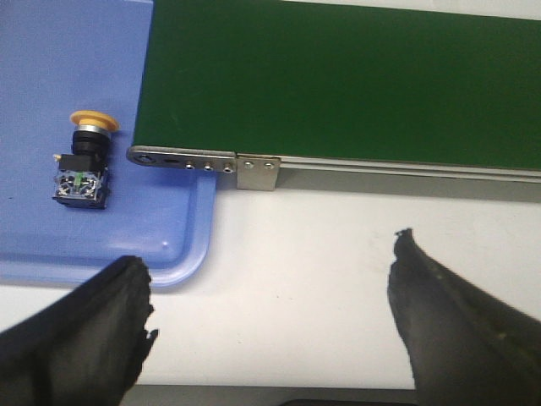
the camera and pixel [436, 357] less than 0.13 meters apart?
Yes
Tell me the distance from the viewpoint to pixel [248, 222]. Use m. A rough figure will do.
Its depth is about 0.36 meters.
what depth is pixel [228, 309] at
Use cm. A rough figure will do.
Estimated at 33 centimeters.
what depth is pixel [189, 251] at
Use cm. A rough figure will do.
32 centimeters, roughly.
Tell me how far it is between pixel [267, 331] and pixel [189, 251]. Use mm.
Around 89 millimeters.
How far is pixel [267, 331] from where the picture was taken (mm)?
Close to 331 millimeters.
